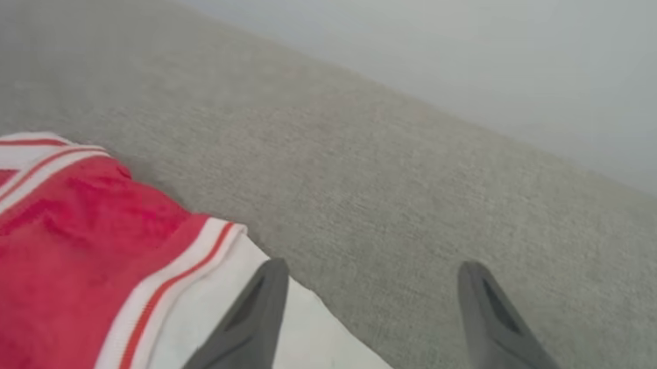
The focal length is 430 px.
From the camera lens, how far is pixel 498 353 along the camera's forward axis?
78 millimetres

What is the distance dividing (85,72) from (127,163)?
0.241ft

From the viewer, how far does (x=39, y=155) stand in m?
0.200

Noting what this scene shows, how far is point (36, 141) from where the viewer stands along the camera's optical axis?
0.677 ft

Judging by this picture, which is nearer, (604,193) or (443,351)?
(443,351)

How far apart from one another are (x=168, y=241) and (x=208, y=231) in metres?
0.015

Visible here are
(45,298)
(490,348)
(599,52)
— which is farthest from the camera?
(599,52)

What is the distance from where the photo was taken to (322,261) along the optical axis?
202 millimetres

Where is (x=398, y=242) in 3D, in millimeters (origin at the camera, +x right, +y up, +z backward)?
(34, -29, -209)

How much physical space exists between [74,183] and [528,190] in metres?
0.222

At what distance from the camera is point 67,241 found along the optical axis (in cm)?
17.8

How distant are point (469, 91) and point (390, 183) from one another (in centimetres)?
19.8

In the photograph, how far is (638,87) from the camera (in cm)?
30.7

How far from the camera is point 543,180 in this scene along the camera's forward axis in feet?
0.779

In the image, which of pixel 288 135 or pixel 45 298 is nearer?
pixel 45 298

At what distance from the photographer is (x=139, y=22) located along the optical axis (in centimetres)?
28.4

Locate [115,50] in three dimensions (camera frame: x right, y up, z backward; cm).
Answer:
(-12.7, 8.1, -27.0)

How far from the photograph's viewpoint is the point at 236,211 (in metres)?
0.215

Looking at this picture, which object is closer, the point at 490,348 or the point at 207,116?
the point at 490,348

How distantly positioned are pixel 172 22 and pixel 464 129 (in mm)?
197

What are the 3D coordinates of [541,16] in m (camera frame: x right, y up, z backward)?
(0.153, 0.122, -0.300)

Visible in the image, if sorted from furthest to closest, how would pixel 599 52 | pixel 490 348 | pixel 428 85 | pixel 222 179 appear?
pixel 428 85 → pixel 599 52 → pixel 222 179 → pixel 490 348

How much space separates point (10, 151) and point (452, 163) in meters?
0.215
